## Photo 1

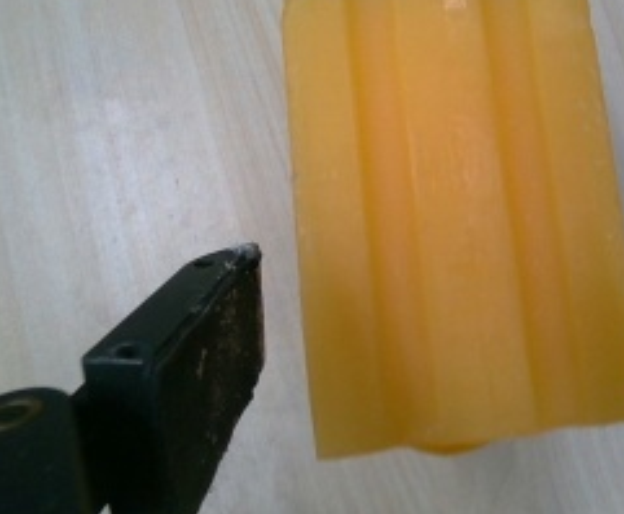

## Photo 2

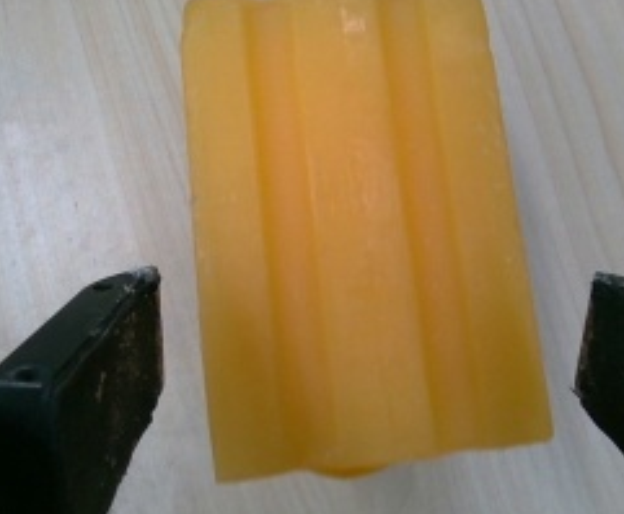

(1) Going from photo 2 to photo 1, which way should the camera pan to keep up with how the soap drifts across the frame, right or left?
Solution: Right
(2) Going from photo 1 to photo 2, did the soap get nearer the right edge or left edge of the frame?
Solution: Left edge
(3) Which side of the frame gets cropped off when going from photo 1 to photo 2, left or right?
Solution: Left
